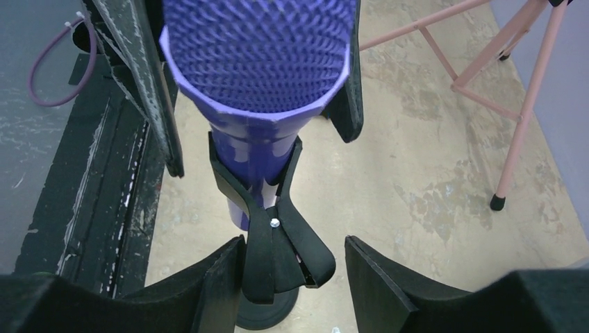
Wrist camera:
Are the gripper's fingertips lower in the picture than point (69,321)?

no

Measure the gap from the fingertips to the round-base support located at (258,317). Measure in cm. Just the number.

27.9

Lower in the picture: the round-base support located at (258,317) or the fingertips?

the round-base support located at (258,317)

